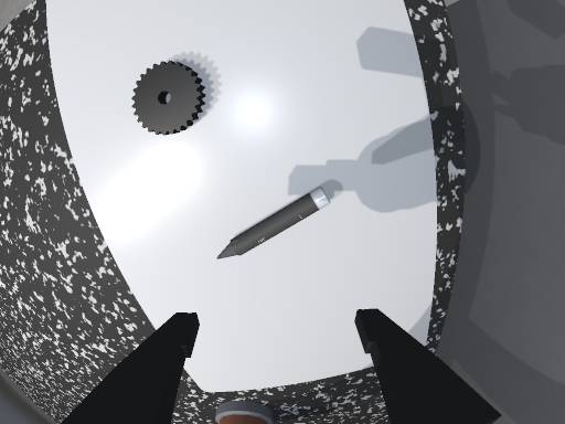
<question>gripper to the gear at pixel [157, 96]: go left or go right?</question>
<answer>Left.</answer>
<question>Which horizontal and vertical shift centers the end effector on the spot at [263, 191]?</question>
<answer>9 millimetres to the left, 18 millimetres up.</answer>
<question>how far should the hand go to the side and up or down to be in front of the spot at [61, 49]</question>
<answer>199 millimetres to the left, 164 millimetres up.</answer>
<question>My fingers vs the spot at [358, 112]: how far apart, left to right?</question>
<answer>64 millimetres to the right.</answer>
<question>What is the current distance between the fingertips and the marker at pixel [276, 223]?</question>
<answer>103 millimetres.</answer>
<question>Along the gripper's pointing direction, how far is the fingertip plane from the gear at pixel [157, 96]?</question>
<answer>106 millimetres.</answer>
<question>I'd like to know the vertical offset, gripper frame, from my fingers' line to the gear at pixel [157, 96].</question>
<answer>97 millimetres up.</answer>
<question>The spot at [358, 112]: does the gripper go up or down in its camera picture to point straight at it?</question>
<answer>Up.</answer>
